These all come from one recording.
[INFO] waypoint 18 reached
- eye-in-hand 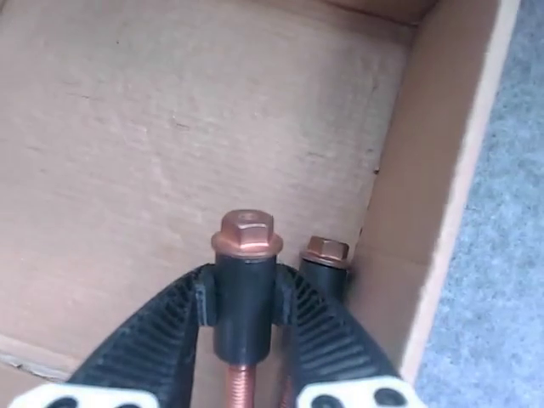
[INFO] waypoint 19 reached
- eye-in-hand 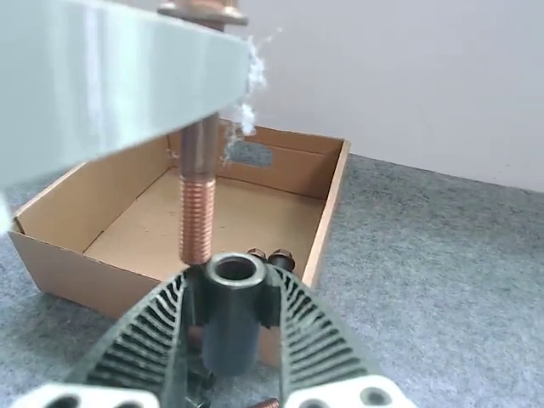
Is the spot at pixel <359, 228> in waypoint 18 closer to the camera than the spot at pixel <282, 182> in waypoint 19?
yes
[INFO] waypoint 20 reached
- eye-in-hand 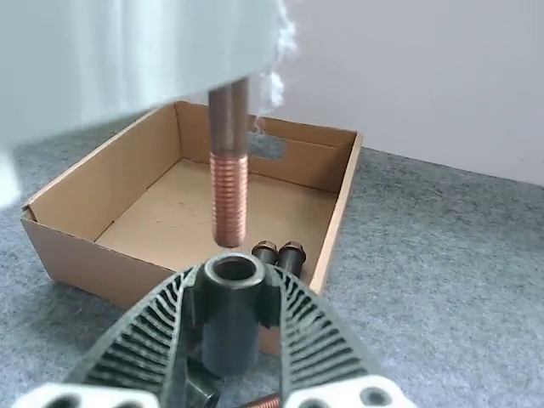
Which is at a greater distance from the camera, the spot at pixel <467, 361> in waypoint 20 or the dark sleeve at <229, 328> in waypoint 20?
spot at pixel <467, 361> in waypoint 20
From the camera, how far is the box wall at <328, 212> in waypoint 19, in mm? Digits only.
248
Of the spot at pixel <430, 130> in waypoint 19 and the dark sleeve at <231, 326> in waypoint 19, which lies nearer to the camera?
dark sleeve at <231, 326> in waypoint 19
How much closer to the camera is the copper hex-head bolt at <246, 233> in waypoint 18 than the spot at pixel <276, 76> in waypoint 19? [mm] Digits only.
324
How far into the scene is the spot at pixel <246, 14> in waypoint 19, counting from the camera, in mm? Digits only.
406
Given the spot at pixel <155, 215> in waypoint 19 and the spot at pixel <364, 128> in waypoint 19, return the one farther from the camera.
spot at pixel <364, 128> in waypoint 19
